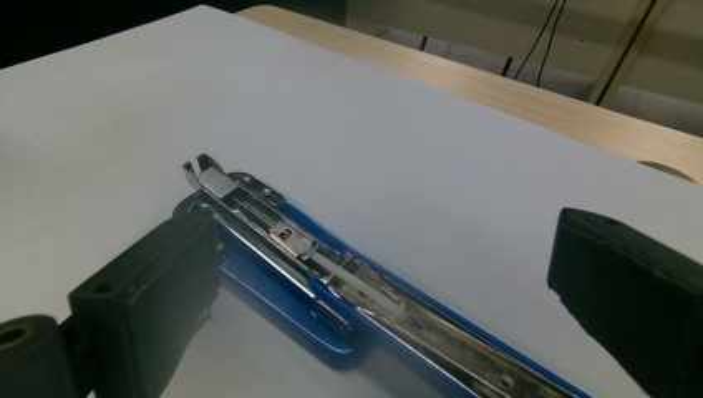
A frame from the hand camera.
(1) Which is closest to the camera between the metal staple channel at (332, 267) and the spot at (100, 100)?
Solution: the metal staple channel at (332, 267)
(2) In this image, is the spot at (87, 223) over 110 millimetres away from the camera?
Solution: yes
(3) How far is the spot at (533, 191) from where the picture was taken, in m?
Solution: 0.230 metres
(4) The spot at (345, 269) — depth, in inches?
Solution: 6.1 inches
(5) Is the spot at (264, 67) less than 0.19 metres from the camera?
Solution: no
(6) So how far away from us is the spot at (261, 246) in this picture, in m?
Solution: 0.176 metres
